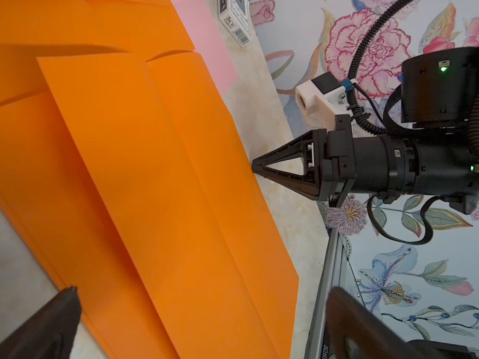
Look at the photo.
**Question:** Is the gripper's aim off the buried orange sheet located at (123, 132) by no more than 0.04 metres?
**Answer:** No

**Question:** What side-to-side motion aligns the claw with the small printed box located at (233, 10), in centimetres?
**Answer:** For the small printed box located at (233, 10): 4.2 centimetres right.

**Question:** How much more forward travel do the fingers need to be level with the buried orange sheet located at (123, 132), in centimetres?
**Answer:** 8.9 centimetres in the pointing direction.

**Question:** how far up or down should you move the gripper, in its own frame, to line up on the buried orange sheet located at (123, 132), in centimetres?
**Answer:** For the arm to point straight at the buried orange sheet located at (123, 132), its up/down shift in the end effector's frame is 3.0 centimetres up.

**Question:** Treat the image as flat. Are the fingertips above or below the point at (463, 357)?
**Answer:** In the image, the fingertips are above the point at (463, 357).

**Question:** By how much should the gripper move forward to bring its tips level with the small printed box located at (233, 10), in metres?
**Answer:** Roughly 0.343 metres ahead of the tips.

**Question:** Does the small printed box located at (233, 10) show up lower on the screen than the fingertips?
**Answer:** No.

